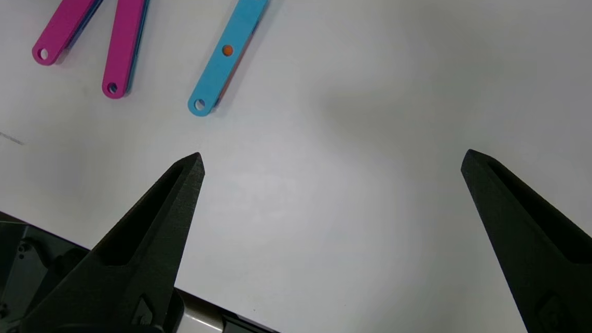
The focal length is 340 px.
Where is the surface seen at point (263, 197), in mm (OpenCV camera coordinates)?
(-29, 28, 305)

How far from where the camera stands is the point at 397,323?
30.6cm

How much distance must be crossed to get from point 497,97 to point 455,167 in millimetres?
65

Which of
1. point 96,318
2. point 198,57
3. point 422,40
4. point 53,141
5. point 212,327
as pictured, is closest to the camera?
point 96,318

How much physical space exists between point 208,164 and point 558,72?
0.990ft

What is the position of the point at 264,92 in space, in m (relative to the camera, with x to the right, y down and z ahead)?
(-0.027, -0.063, 0.293)

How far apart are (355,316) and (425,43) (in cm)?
24.9

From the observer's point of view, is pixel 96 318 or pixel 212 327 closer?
pixel 96 318

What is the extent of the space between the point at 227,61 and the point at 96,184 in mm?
172

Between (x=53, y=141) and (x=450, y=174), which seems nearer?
(x=450, y=174)

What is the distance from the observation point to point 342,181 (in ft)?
0.969

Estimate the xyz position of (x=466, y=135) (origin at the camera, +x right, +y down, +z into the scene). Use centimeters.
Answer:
(14.3, -2.6, 27.9)

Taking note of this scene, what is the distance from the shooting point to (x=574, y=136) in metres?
0.270

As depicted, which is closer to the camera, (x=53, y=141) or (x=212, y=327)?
(x=53, y=141)

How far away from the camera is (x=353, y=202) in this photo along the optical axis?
0.296 metres

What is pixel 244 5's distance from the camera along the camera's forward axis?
0.898ft

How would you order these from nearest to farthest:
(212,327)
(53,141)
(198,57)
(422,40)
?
(422,40), (198,57), (53,141), (212,327)

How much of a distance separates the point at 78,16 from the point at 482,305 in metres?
0.431

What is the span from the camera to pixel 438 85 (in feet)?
0.908

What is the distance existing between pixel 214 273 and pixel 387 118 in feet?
0.702

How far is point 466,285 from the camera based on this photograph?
0.966 feet

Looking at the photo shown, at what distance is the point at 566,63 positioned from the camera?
0.265 metres

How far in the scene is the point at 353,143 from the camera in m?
0.290
